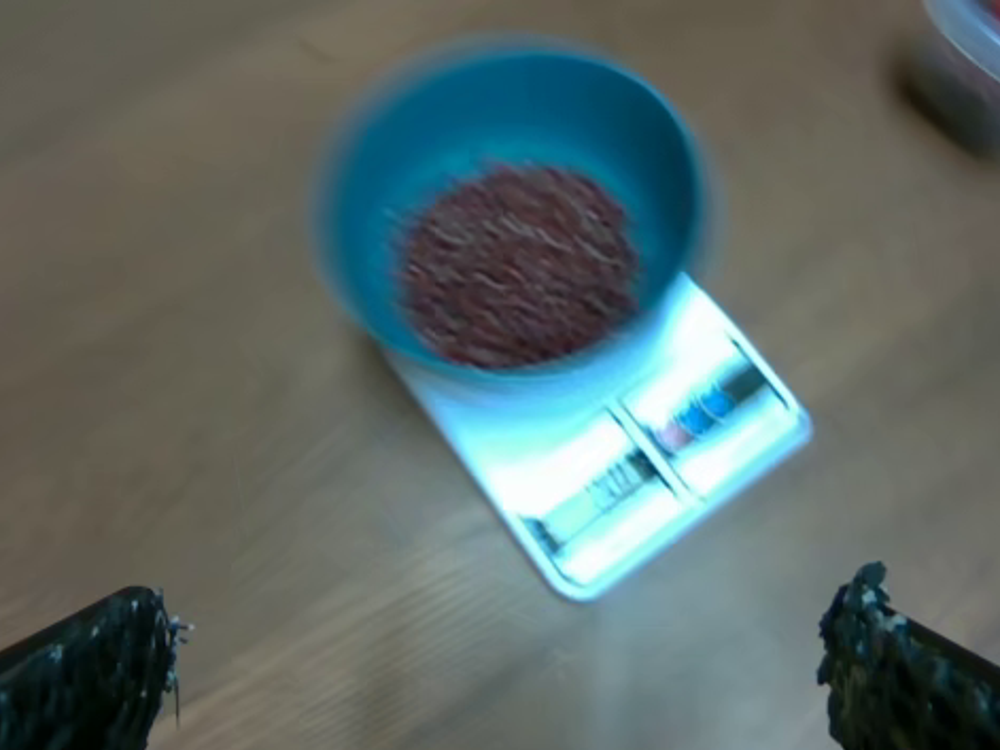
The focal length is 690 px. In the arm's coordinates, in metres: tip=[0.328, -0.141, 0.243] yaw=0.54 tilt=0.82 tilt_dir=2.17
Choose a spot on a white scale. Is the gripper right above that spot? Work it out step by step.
White scale: at (610, 449)
Where the gripper would land: (534, 643)
Gap right in the picture: about 0.037 m
Gap up in the picture: about 0.090 m
Picture right, in the arm's axes = (cos(yaw), sin(yaw)) = (cos(0.54), sin(0.54)) = (0.858, 0.514)
Picture up, in the arm's axes = (-sin(yaw), cos(yaw)) = (-0.514, 0.858)
Move = gap right * picture right + gap up * picture up = 0.037 * (0.858, 0.514) + 0.090 * (-0.514, 0.858) = (-0.015, 0.096) m
New position = tip + move = (0.328, -0.141) + (-0.015, 0.096) = (0.313, -0.045) m
Length of the move = sqrt((-0.015)^2 + 0.096^2) = 0.097 m
Lined up (within 0.02 m)? 0.097 >= 0.02, so no
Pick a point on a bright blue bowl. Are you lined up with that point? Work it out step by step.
Bright blue bowl: at (500, 103)
Where the gripper would land: (534, 643)
Gap right in the picture: about -0.016 m
Gap up in the picture: about 0.254 m
Picture right, in the arm's axes = (cos(yaw), sin(yaw)) = (cos(0.54), sin(0.54)) = (0.858, 0.514)
Picture up, in the arm's axes = (-sin(yaw), cos(yaw)) = (-0.514, 0.858)
Move = gap right * picture right + gap up * picture up = -0.016 * (0.858, 0.514) + 0.254 * (-0.514, 0.858) = (-0.144, 0.210) m
New position = tip + move = (0.328, -0.141) + (-0.144, 0.210) = (0.184, 0.069) m
Length of the move = sqrt((-0.144)^2 + 0.210^2) = 0.255 m
Lined up (within 0.02 m)? 0.255 >= 0.02, so no
